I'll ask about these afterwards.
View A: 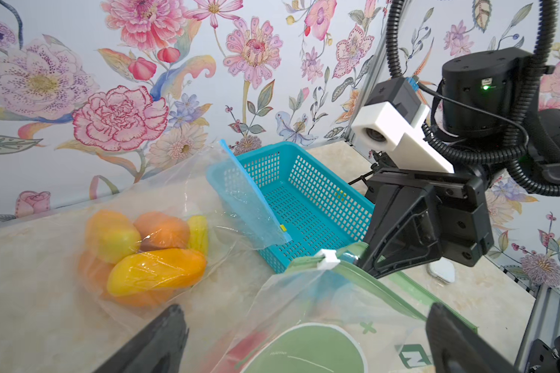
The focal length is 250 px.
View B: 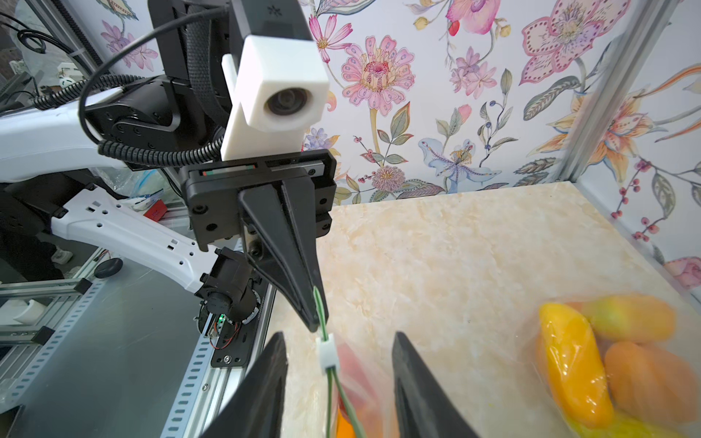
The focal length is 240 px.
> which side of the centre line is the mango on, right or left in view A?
left
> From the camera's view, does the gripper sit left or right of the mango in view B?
left
